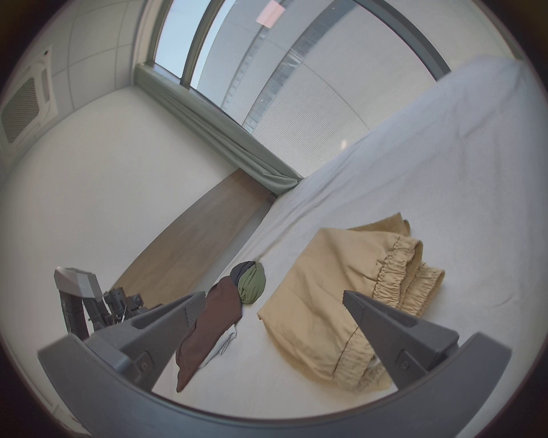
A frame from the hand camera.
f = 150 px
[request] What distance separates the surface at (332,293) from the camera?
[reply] 16.7 centimeters
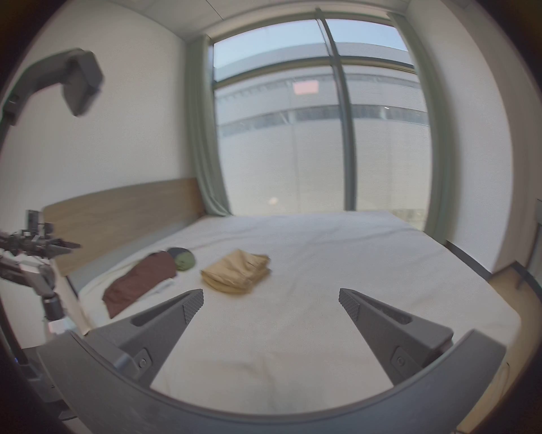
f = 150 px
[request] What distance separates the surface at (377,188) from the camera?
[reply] 123.8 centimeters
